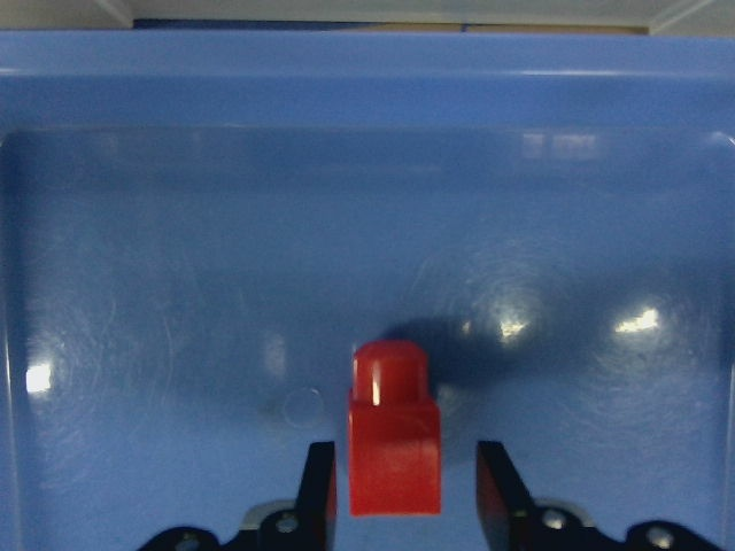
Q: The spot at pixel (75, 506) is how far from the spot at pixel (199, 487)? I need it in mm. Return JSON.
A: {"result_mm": 50}
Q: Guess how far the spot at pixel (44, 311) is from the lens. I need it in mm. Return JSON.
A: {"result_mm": 204}
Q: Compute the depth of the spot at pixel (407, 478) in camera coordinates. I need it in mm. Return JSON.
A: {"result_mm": 174}
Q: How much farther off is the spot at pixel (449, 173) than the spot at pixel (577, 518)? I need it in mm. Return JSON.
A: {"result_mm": 93}
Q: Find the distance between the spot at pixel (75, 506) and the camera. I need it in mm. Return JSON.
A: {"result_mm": 212}
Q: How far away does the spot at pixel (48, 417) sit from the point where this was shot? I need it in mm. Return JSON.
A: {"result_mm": 208}
